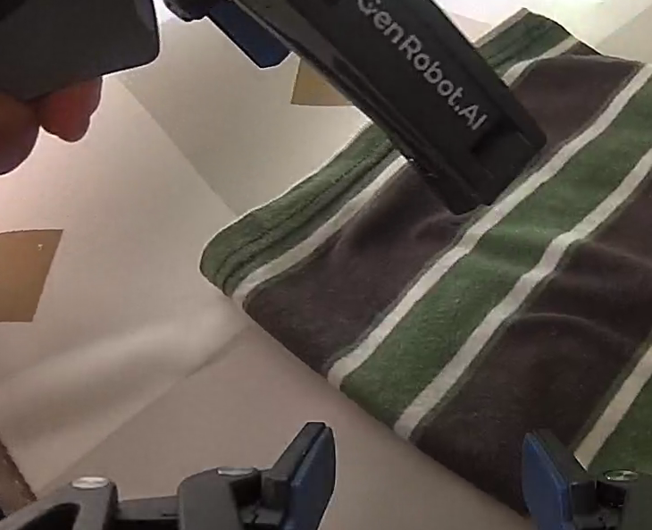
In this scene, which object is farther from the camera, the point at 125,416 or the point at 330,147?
the point at 330,147

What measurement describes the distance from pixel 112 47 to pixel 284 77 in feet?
0.670

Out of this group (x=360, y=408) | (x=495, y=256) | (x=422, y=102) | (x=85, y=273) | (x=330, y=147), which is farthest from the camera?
(x=330, y=147)

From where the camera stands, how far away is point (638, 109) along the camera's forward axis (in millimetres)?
256

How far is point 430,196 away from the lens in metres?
0.252

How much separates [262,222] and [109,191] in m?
0.075

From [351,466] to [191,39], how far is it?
0.782 feet

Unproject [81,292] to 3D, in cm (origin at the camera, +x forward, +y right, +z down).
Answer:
(24.8, -9.6, 1.0)

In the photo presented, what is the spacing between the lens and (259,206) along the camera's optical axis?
0.900 feet

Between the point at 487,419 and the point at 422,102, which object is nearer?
the point at 422,102

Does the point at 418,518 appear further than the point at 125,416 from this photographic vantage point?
No

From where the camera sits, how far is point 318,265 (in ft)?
0.796

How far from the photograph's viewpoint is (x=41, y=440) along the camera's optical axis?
0.213 metres

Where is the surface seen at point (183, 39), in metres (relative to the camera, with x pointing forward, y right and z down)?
(0.330, -0.077, -0.117)

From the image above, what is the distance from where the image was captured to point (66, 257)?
0.257 metres

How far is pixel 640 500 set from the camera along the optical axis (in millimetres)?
81

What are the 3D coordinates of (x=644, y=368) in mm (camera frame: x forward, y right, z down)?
(189, 99, 32)

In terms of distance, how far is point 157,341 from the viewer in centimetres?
23.4

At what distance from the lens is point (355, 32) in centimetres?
11.0

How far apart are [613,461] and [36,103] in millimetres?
180

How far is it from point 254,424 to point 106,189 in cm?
12.8

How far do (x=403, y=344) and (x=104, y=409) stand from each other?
10.5 cm

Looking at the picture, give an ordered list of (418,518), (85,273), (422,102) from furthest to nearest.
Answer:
(85,273) → (418,518) → (422,102)
